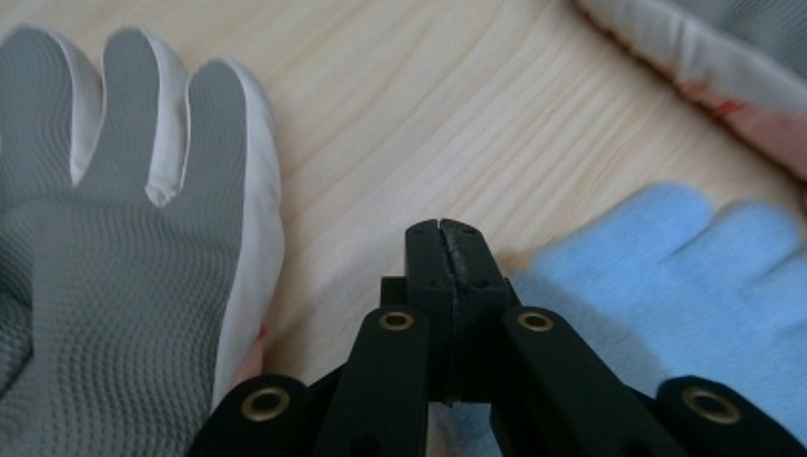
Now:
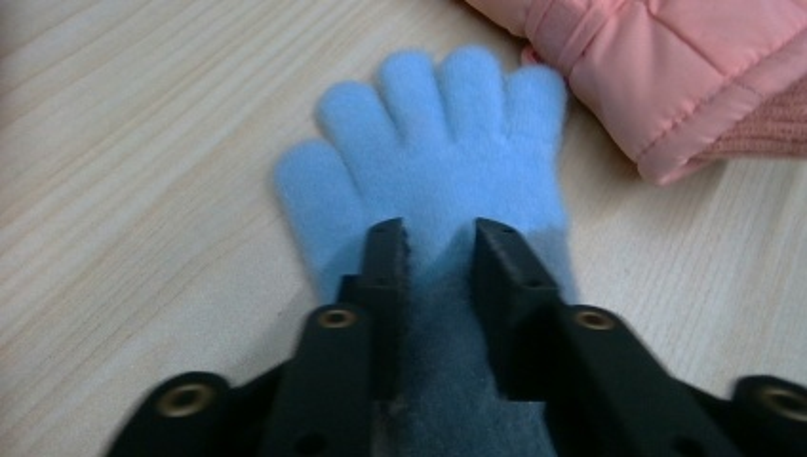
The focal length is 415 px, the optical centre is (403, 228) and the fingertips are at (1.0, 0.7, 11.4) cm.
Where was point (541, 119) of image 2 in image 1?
out of view
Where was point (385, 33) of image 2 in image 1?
[644, 162]
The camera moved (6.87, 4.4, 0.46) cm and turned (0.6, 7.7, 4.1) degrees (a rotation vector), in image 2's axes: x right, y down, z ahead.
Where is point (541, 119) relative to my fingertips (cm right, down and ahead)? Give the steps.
In image 1: out of view, so can't triangulate
Estimated depth ≈ 11.6 cm
Right of the camera = (x - centre x) · depth / focal length = (541 - 403) · 11.6 / 415 = 3.9 cm
Down from the camera = (y - centre y) · depth / focal length = (119 - 228) · 11.6 / 415 = -3.0 cm
Offset = (right, down, depth) - fingertips = (3.9, -3.0, 11.6) - (1.0, 0.7, 11.4) = (2.9, -3.7, 0.2) cm
If I closed now, would that point be between the fingertips? no
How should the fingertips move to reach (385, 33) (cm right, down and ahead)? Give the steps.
In image 1: (644, 162)
Lens distortion: small
With the camera's turn undone = (644, 162) rotated by (-0.6, -7.7, -4.1) degrees = (569, 156)
Disparity in x = 569 - 385 = 184 px
Pixels from centre = 569 - 403 = 166 px
Depth = (focal length · move right - pixels from centre · move ahead) / disparity = (415 · 6.87 - 166 · 0.46) / 184 = (2851.05 - 76.36) / 184 = 2774.69 / 184 = 15.1 cm
Right of the camera = (x - centre x) · depth / focal length = (385 - 403) · 15.1 / 415 = -0.7 cm
Down from the camera = (y - centre y) · depth / focal length = (33 - 228) · 15.1 / 415 = -7.1 cm
Offset = (right, down, depth) - fingertips = (-0.7, -7.1, 15.1) - (1.0, 0.7, 11.4) = (-1.7, -7.8, 3.7) cm
If I closed now, would that point be between the fingertips? no
